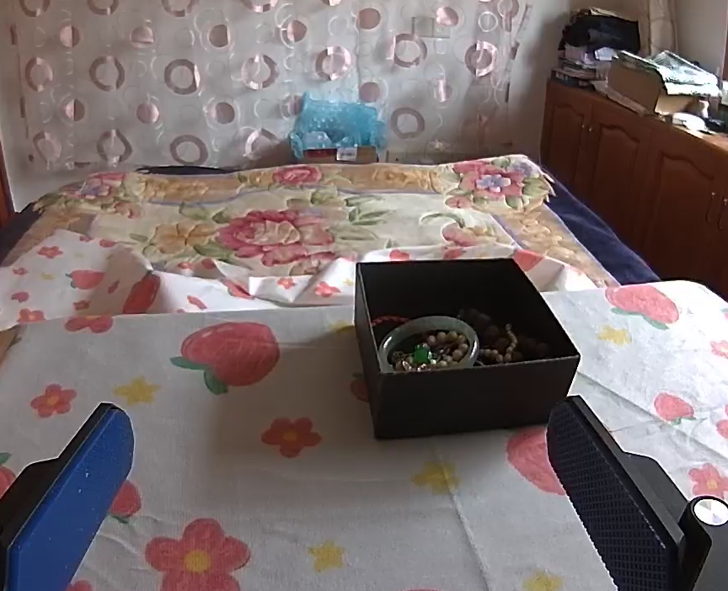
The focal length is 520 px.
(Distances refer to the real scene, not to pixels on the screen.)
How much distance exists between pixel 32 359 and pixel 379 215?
3.276 feet

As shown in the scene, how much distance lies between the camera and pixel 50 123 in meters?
1.811

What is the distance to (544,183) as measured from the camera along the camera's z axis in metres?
1.394

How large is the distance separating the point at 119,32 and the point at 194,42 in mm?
319

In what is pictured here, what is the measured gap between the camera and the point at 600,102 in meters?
1.800

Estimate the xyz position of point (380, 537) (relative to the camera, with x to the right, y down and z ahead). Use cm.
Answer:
(1.0, 12.9, 25.4)

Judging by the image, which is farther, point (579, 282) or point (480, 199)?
point (480, 199)

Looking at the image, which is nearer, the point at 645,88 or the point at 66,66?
the point at 645,88

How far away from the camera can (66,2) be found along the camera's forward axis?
156.8 cm

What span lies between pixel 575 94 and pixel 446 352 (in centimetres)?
201.3

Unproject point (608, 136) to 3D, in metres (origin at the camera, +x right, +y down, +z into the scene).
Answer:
(0.961, -0.601, 1.793)

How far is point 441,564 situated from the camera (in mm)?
240

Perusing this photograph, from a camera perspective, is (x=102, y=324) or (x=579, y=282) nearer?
(x=102, y=324)

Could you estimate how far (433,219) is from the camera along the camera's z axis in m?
1.259

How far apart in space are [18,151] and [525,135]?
7.533 ft

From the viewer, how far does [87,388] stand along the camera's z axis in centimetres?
33.3

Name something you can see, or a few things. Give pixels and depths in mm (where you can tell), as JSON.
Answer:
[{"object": "floral quilt", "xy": [308, 217], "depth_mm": 1253}, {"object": "pale green bangle", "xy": [430, 343]}]

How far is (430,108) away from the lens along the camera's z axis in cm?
209.6
